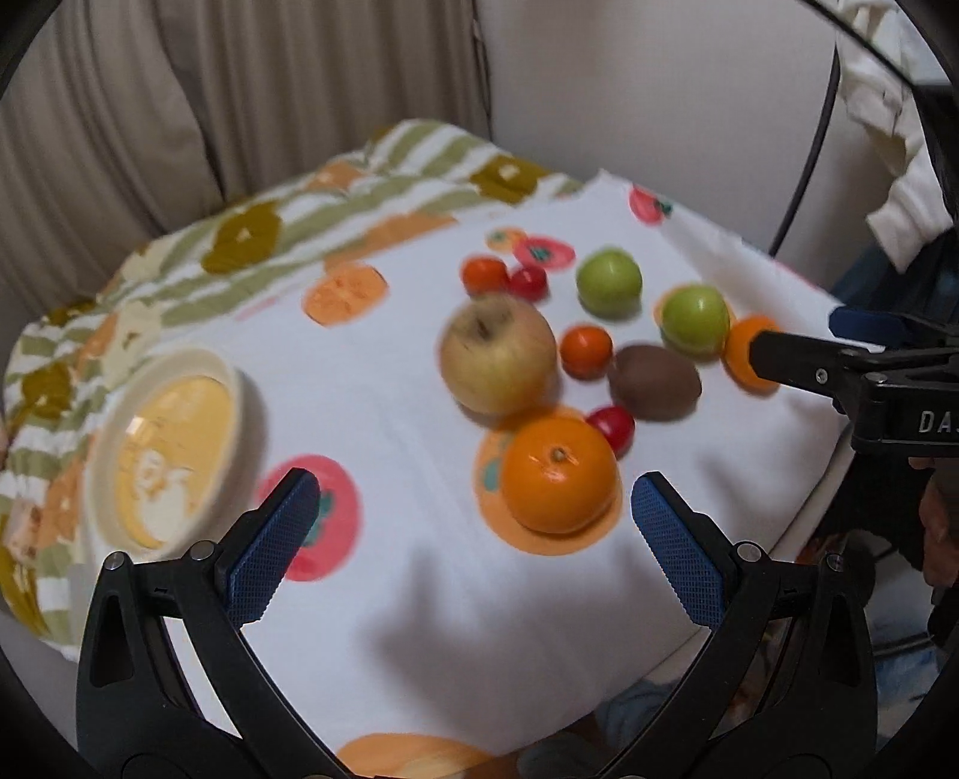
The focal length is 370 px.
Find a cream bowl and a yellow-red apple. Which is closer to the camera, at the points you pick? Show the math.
Cream bowl: pixel (174, 444), depth ≈ 22.6 cm
Yellow-red apple: pixel (498, 354), depth ≈ 19.4 cm
Compare the depths: 19.4 < 22.6
Closer: yellow-red apple
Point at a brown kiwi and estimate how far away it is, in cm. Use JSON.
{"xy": [655, 382], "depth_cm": 20.5}
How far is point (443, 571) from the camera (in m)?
0.18
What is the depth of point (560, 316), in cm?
29.1
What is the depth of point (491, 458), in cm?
21.9
